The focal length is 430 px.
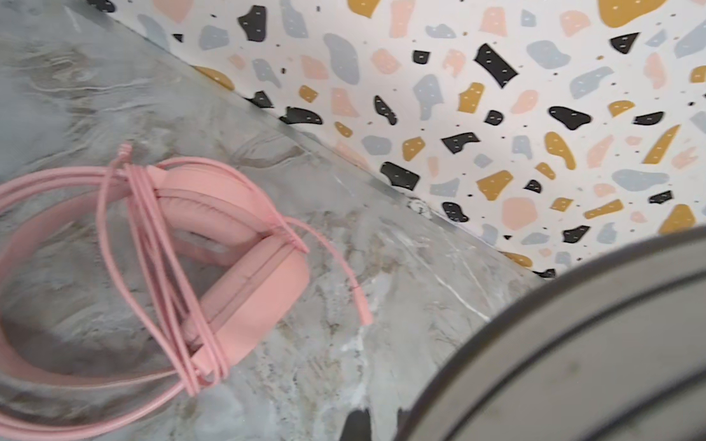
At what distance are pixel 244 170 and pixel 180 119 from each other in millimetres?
79

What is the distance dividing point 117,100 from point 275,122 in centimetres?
17.0

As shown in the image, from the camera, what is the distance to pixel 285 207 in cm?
46.8

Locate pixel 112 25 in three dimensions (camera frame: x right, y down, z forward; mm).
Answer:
(-258, -199, 480)

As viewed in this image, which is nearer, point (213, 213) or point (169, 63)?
point (213, 213)

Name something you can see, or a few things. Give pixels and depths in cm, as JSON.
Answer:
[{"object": "pink headset", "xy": [243, 298], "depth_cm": 30.1}]

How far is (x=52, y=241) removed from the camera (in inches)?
13.80

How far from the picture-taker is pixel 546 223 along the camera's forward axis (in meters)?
0.59

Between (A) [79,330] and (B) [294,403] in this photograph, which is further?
(B) [294,403]

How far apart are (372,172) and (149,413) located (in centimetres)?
36.8

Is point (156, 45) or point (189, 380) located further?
point (156, 45)

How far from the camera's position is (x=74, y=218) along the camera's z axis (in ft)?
1.08

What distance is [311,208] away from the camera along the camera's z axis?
485 millimetres

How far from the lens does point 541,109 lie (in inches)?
18.39

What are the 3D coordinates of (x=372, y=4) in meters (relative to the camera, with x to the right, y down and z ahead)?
(0.021, -0.204, 0.420)

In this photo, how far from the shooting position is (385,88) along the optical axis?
0.49 m

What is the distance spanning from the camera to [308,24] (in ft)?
1.48

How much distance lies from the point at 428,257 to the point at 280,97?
0.857ft
